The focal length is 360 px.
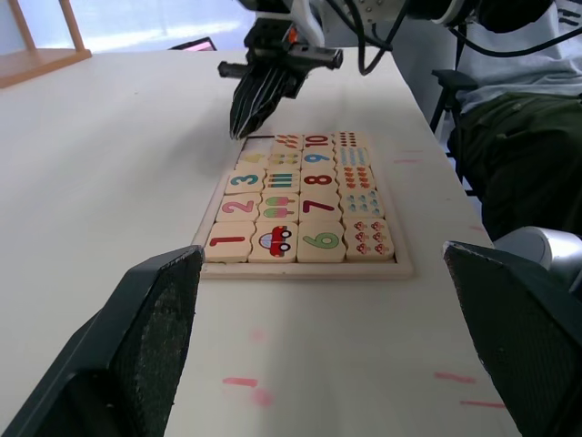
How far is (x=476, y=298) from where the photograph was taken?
0.283 feet

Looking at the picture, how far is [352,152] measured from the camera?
0.32 metres

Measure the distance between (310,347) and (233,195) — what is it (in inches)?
5.47

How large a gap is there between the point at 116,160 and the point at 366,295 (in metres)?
0.27

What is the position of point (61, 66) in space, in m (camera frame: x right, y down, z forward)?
(-0.453, -0.299, 0.676)

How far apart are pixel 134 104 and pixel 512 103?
82.2 centimetres

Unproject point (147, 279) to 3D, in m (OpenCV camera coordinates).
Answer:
(-0.029, 0.012, 0.069)

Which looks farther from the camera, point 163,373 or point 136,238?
point 136,238

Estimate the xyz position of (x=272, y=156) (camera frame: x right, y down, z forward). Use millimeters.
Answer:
(-19, -56, 317)

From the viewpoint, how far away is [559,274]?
14.00 inches

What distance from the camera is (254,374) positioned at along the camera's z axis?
0.512 feet

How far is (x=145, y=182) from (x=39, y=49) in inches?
28.58

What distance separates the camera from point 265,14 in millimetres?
298

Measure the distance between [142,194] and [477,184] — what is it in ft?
2.76

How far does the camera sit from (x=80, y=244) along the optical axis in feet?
0.77

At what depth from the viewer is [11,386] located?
155mm

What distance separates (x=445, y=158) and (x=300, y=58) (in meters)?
0.16

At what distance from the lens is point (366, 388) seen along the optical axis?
14.9cm

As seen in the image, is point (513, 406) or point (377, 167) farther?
point (377, 167)

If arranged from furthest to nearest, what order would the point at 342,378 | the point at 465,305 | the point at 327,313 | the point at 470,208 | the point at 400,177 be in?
1. the point at 400,177
2. the point at 470,208
3. the point at 327,313
4. the point at 342,378
5. the point at 465,305

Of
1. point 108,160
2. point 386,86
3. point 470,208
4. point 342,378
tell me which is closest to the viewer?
point 342,378

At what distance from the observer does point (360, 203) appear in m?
0.25

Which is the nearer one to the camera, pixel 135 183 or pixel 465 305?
pixel 465 305
